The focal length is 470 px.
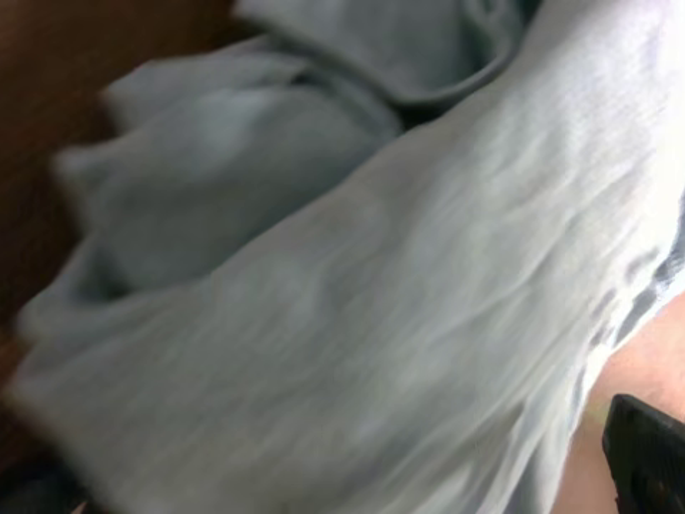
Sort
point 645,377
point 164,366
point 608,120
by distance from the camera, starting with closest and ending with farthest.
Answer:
point 164,366 < point 608,120 < point 645,377

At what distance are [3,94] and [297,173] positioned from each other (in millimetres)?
56

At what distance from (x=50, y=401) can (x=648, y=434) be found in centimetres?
9.2

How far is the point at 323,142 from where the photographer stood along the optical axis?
0.069 metres

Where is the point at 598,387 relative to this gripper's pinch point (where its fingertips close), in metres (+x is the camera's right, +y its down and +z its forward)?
(0.137, 0.040, 0.154)

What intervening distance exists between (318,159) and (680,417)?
1.398ft

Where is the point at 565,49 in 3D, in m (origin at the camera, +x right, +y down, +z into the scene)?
(0.038, -0.035, 0.075)

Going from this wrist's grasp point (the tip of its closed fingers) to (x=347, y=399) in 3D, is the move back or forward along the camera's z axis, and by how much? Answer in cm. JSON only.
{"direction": "back", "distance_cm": 3.2}

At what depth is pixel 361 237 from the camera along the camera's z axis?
0.202ft

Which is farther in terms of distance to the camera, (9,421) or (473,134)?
(9,421)

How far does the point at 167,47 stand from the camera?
3.85 inches

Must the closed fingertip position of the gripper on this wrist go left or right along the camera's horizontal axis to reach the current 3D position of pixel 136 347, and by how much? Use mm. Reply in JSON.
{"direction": "left", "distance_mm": 33}

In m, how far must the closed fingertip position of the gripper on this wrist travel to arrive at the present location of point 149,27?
0.092

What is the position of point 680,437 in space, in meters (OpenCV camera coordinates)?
(0.054, 0.029, 0.068)

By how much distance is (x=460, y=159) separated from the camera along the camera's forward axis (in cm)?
6.5

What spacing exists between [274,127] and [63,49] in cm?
4.9

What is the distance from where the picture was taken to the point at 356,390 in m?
0.063

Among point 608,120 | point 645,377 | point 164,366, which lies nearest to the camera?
point 164,366

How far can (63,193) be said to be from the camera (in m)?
0.090

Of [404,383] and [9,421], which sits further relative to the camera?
[9,421]

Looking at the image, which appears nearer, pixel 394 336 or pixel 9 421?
pixel 394 336

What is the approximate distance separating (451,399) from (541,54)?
5.8cm

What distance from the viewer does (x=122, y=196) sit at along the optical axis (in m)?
0.069

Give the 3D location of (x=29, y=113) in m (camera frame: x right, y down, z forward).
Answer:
(-0.055, -0.025, 0.086)

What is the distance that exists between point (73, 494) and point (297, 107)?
69mm

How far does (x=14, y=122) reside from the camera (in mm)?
85

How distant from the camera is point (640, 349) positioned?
280mm
